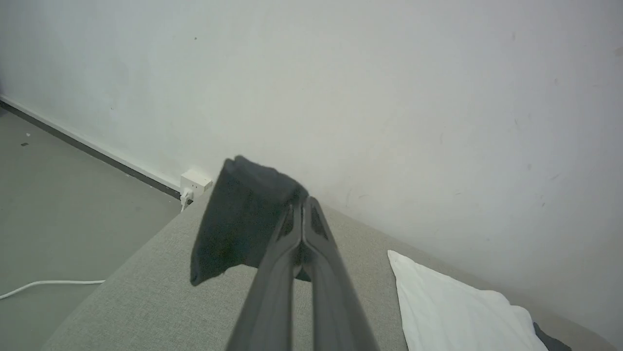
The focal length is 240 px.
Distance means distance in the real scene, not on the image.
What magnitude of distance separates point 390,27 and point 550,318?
27.45 inches

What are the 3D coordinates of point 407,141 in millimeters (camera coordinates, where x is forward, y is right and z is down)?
(551, 225, -64)

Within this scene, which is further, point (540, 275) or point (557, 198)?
point (540, 275)

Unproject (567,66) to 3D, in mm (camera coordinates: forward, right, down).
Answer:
(396, 456, -184)

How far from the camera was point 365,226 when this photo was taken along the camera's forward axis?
0.55 m

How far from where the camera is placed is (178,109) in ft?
2.26

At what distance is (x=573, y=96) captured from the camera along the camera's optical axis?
0.41 meters

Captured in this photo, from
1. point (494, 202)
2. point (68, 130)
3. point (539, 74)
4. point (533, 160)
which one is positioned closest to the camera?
point (539, 74)

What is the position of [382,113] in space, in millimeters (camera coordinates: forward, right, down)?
(534, 162, -124)

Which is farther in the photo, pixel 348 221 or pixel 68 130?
pixel 68 130

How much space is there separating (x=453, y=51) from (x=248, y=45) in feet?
1.38

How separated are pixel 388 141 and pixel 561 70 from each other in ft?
1.09

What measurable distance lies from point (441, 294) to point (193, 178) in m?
0.75

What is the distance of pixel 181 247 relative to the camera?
35.7 cm

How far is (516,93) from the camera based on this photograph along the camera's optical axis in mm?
441

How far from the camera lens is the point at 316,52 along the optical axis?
1.654ft

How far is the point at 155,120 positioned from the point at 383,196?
718 millimetres

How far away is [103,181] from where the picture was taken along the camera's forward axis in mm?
768

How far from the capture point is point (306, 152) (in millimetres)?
644

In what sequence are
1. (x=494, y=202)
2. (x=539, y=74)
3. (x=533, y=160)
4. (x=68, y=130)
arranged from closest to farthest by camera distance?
(x=539, y=74), (x=533, y=160), (x=494, y=202), (x=68, y=130)

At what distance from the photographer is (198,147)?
2.435 ft

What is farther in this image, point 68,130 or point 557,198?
point 68,130

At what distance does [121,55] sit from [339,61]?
616 millimetres
